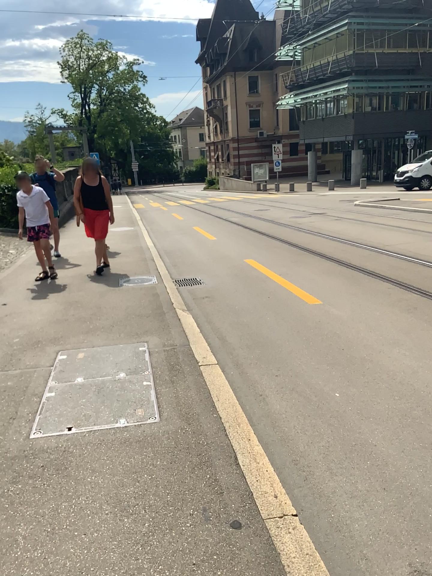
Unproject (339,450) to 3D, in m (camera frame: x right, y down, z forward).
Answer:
(0.67, 0.90, 2.59)

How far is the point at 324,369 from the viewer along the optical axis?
12.0 feet

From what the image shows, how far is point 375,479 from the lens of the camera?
2.33 meters

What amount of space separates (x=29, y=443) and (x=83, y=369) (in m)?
1.00

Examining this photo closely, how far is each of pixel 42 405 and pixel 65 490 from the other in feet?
3.13

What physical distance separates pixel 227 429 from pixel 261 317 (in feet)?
7.52

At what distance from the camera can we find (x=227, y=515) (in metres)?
2.04

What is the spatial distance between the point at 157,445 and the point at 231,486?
0.52 meters

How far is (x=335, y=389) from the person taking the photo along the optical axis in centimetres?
331

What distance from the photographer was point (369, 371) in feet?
11.7

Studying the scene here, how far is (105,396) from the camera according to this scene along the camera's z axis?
10.4 ft

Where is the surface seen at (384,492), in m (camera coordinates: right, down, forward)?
(0.78, 0.98, 2.24)

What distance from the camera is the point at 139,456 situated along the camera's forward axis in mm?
2477

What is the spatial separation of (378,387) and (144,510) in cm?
190

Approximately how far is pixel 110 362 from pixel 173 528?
1920mm

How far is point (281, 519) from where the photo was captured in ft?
6.55

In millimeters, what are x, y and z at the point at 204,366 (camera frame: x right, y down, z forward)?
(-76, 630, 3580)

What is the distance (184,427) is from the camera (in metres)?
2.76
